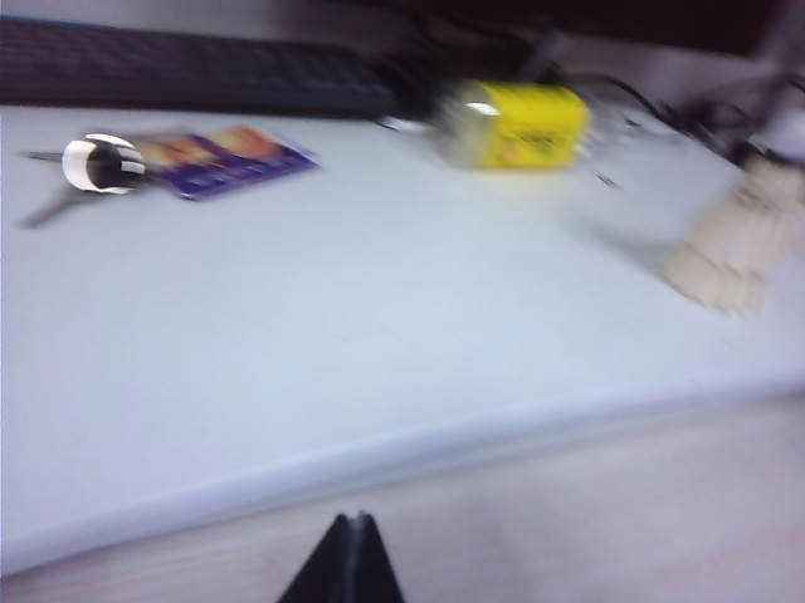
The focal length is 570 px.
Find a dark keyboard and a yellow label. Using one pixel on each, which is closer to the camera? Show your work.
Dark keyboard: at (54, 63), depth ≈ 38.0 cm
Yellow label: at (535, 132), depth ≈ 43.1 cm
Depths: 38.0 < 43.1
Answer: dark keyboard
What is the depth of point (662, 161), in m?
0.552
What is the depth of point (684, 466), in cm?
28.6
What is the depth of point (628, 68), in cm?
69.4
